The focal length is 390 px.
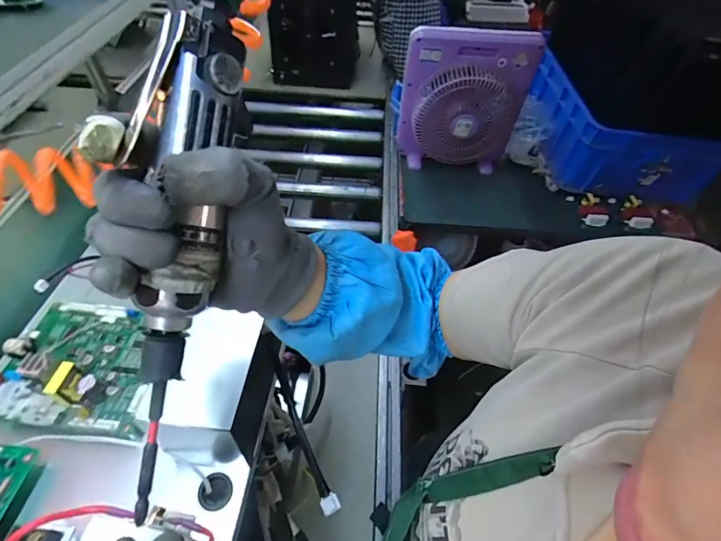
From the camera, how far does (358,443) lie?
691 millimetres

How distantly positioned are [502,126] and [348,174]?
2.120ft

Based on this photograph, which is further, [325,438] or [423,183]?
[423,183]

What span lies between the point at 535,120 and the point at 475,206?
1.168ft

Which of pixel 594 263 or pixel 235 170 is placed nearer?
pixel 235 170

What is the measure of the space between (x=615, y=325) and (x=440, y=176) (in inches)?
37.91

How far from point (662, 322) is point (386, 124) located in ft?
4.08

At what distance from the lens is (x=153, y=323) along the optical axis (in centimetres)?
20.2

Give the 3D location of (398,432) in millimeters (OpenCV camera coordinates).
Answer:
(66, 282, 686)

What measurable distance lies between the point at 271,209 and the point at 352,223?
2.800 feet

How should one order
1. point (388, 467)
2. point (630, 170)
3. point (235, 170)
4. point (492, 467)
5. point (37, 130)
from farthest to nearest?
1. point (37, 130)
2. point (630, 170)
3. point (388, 467)
4. point (492, 467)
5. point (235, 170)

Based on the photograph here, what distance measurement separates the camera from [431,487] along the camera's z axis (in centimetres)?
27.0

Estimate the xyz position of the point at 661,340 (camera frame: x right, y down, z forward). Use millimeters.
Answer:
(152, 35, 199)

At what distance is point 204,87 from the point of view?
0.627 ft

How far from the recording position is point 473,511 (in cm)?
23.9

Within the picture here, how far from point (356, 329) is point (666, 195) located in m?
1.18

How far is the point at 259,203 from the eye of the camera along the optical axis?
20.7 cm

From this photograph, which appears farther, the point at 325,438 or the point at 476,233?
the point at 476,233

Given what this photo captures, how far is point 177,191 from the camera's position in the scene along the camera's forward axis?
0.17 m

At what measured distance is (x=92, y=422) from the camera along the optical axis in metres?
0.35

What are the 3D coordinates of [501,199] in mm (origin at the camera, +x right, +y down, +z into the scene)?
(387, -196, 1082)

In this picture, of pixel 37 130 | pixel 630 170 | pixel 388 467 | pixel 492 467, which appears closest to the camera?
pixel 492 467

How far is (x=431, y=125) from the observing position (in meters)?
1.03
